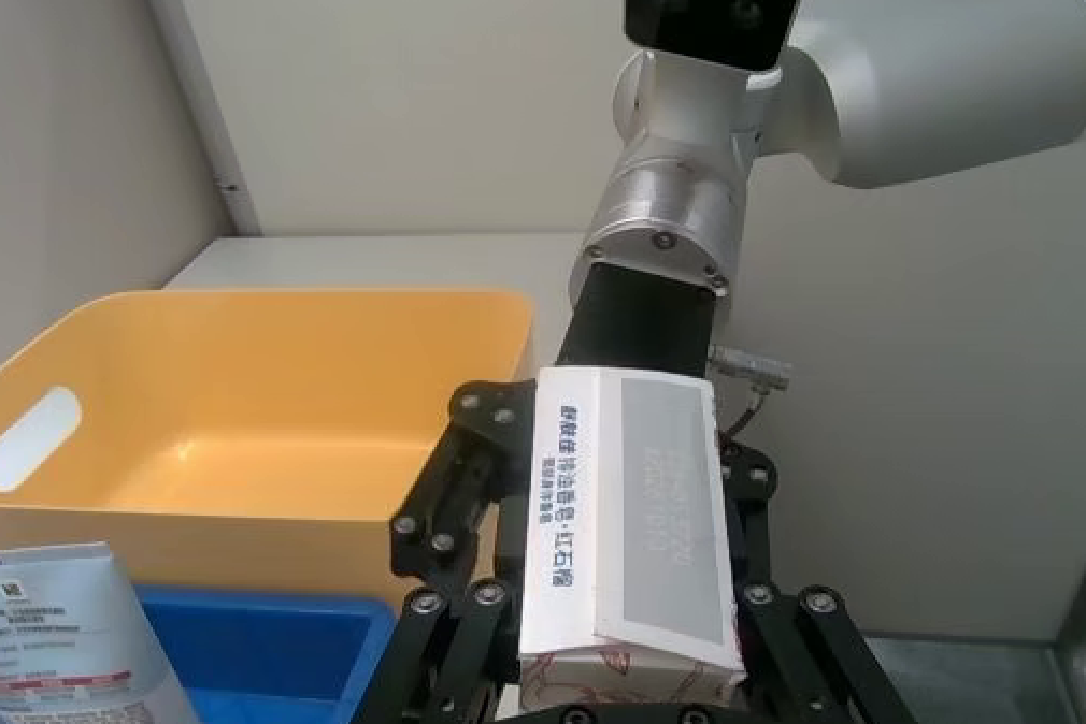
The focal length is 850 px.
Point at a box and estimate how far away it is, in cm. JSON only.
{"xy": [626, 617], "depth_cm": 13.4}
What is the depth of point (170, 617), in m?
0.389
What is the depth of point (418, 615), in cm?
14.5
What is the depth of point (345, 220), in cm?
85.7
